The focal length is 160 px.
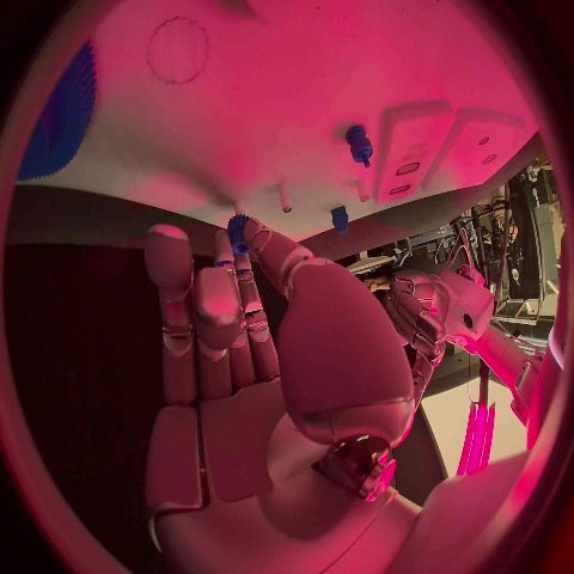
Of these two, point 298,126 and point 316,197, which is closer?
point 298,126

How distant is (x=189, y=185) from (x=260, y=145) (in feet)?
0.173

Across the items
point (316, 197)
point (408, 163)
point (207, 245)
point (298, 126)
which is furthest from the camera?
point (207, 245)

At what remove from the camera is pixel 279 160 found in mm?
96

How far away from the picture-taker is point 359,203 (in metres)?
0.179

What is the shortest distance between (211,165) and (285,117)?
0.050 metres

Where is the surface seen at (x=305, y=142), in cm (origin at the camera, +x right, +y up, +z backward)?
(1.4, 7.3, -8.5)

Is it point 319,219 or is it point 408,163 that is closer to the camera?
point 408,163

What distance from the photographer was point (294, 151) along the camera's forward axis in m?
0.091

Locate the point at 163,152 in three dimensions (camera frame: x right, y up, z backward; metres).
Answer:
(-0.064, 0.058, -0.060)

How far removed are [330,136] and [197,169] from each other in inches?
3.33

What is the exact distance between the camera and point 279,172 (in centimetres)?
10.8

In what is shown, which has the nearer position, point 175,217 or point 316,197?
point 175,217

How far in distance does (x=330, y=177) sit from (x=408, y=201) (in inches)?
6.34

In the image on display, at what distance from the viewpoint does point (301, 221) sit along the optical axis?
7.93 inches

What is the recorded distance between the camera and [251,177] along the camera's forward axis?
105 mm

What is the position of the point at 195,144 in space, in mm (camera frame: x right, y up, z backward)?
(-46, 61, -65)

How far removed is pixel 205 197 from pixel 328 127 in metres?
0.095

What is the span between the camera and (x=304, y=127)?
2.92 inches

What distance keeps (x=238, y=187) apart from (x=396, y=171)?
13.5 cm

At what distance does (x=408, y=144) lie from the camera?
0.076 m

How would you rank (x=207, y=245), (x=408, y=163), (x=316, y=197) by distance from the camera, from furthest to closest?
(x=207, y=245) > (x=316, y=197) > (x=408, y=163)

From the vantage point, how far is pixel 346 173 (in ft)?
0.398
